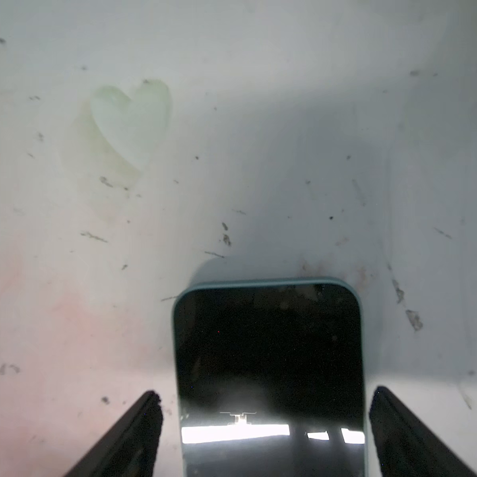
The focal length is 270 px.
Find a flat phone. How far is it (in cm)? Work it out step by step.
Pixel: (268, 338)
Edge pixels: (177, 383), (364, 376)
Span in pixels = sqrt((364 - 177)^2 + (383 - 376)^2) = 187 px
Actual span ≈ 7.1 cm
Depth = focal length * actual span / span in pixels = 270 * 7.1 / 187 = 10.3 cm
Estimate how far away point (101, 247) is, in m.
0.113
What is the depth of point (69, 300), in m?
0.115
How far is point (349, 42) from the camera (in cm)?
10.4
